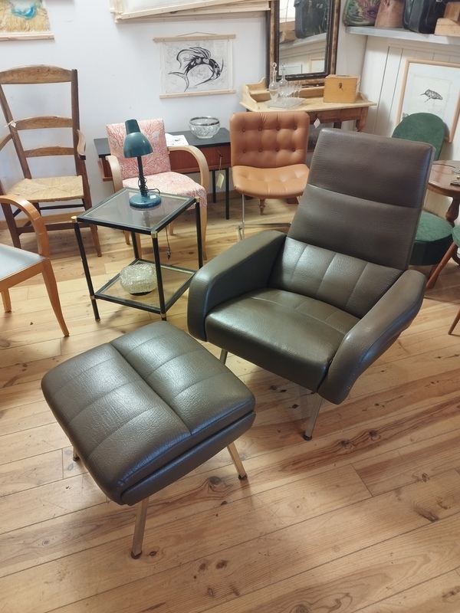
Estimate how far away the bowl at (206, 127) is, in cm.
313.2
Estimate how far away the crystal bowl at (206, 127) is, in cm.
313.2
